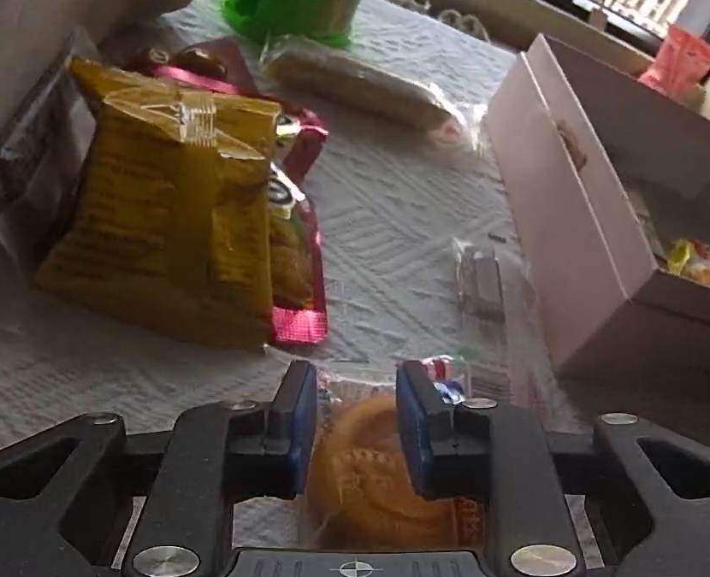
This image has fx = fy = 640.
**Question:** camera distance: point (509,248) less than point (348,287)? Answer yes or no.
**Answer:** no

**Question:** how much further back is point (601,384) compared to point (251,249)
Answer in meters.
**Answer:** 0.067 m

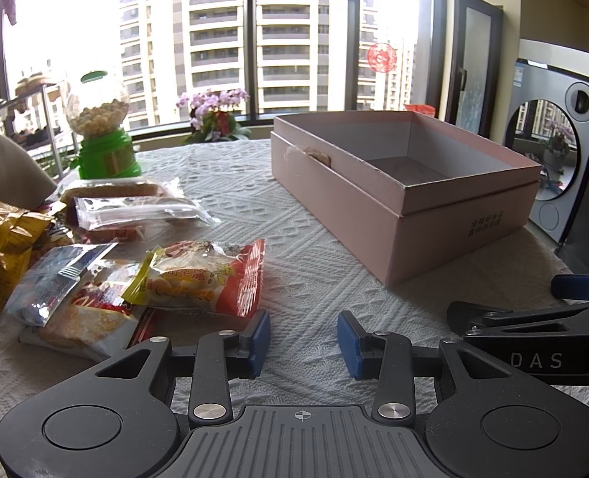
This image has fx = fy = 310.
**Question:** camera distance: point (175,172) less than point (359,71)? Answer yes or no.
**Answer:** yes

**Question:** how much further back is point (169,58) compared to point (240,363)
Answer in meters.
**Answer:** 1.681 m

